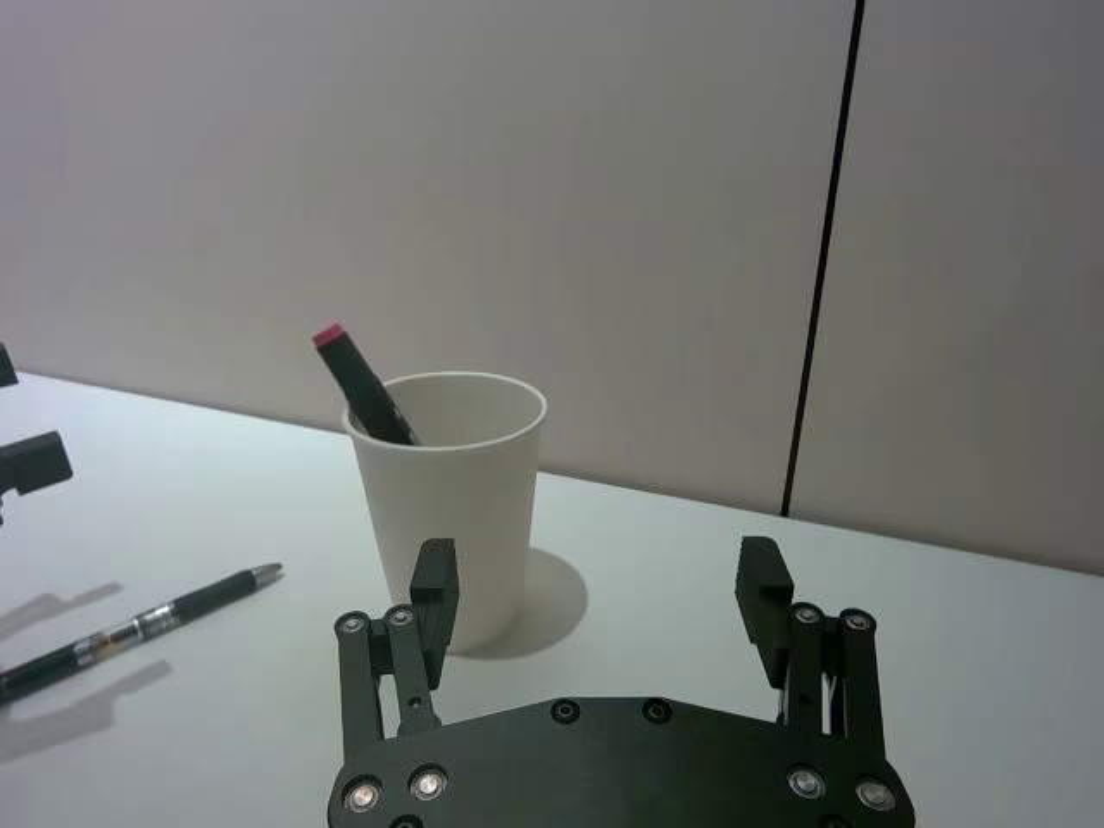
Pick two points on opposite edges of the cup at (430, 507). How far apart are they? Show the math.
Actual size ≈ 7.2 cm
Endpoints: (368, 499), (530, 520)
Apparent size = √((530 − 368)² + (520 − 499)²) = 163 px
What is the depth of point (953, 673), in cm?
31.1
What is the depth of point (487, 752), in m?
0.109
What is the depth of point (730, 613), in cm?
34.7
